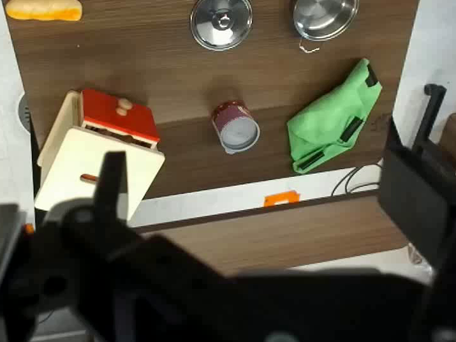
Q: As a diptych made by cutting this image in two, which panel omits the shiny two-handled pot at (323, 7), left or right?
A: left
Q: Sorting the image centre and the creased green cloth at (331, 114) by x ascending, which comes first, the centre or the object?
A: the centre
